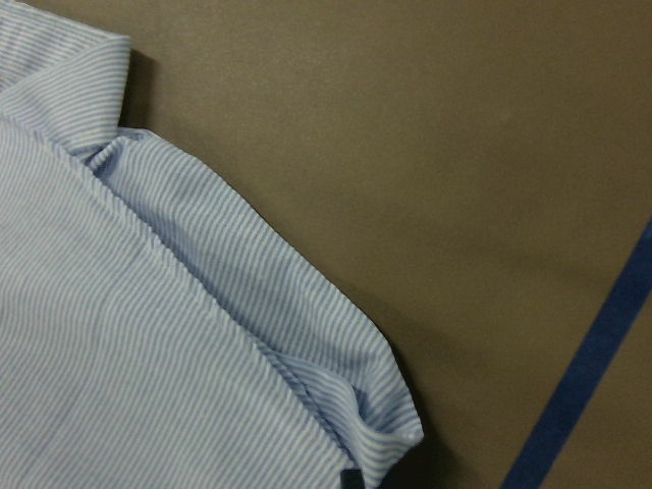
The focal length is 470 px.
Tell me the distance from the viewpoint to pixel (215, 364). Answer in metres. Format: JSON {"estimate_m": 0.169}
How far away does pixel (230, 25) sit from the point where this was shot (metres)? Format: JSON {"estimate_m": 0.196}
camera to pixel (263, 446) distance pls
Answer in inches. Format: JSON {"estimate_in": 6.3}
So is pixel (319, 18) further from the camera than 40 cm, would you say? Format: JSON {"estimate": false}
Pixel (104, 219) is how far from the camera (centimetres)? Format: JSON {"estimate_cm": 18.6}
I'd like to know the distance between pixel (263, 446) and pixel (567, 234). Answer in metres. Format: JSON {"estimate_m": 0.124}
